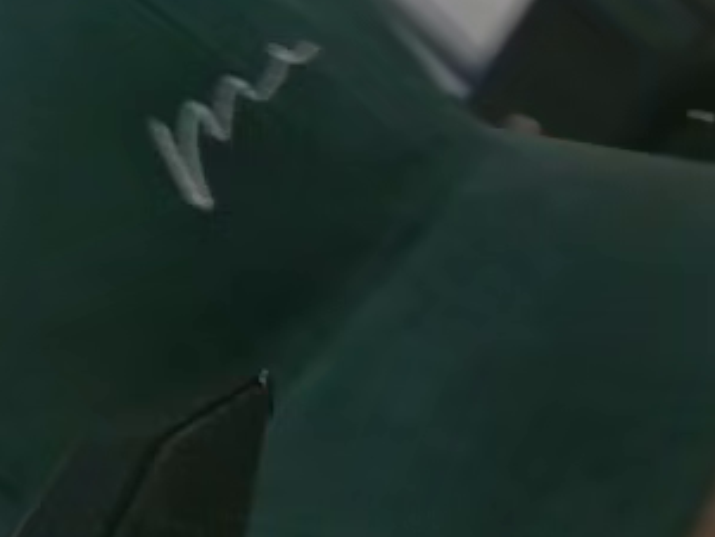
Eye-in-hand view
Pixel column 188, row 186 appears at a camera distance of 8in.
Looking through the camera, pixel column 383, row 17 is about 10in away.
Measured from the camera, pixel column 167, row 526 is 3in away.
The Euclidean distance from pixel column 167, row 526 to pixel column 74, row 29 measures 6in.
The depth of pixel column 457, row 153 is 9in.
